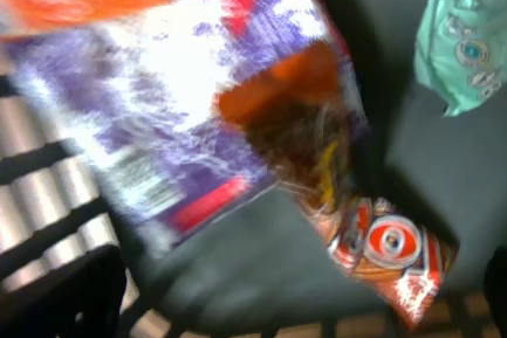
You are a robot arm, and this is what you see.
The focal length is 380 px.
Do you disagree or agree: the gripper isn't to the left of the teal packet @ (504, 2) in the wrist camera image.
disagree

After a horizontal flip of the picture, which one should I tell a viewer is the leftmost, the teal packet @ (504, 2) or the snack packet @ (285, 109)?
the teal packet

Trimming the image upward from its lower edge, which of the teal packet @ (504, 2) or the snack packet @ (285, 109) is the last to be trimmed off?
the teal packet

